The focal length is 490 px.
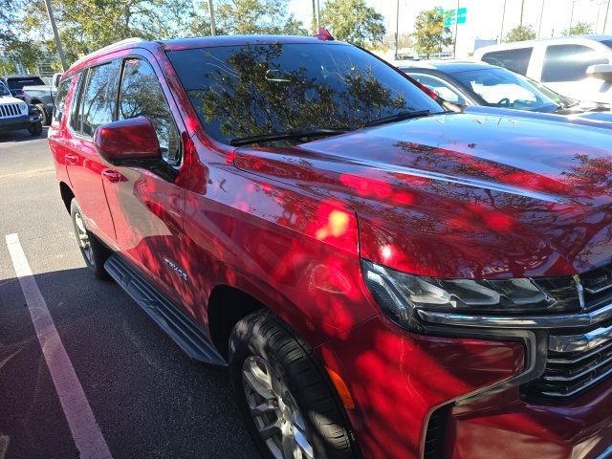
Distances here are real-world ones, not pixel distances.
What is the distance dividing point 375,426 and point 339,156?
106 centimetres

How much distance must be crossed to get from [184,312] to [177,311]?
17cm

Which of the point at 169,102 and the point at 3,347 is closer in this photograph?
the point at 169,102

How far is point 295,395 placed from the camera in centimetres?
173

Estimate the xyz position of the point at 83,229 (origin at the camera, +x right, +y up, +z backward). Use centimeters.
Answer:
(-207, 0, -460)

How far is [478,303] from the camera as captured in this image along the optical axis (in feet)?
4.31

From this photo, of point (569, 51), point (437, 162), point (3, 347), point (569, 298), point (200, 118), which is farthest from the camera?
point (569, 51)

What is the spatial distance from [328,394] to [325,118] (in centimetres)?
148

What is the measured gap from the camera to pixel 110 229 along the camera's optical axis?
3.51m

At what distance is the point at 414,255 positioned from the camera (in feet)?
4.45

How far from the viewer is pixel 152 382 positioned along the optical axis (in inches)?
117

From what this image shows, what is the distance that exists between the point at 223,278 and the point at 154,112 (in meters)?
1.21

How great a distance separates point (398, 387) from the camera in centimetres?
136

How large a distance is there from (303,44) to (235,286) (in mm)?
1922

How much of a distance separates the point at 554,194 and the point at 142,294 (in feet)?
8.44

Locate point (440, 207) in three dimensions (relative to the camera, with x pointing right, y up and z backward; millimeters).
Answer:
(402, 64, -1478)

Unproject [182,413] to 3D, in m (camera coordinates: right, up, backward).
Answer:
(-0.68, -1.01, -2.70)

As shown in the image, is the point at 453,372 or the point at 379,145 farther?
the point at 379,145

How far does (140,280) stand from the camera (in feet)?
11.2

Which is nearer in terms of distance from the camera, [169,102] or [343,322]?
[343,322]

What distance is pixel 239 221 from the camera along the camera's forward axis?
190cm

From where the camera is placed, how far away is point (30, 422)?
8.89 feet

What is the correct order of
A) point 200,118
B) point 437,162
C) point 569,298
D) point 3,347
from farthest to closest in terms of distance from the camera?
1. point 3,347
2. point 200,118
3. point 437,162
4. point 569,298
